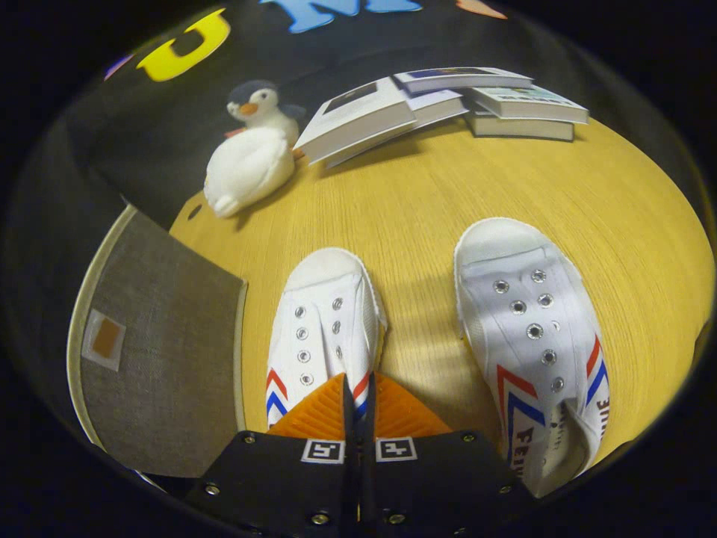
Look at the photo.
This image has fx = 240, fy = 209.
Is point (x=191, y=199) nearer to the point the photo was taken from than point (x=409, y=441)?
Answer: No.
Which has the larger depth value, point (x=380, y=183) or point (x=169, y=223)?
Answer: Point (x=169, y=223).
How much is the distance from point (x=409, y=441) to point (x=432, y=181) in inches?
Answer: 10.5 inches.
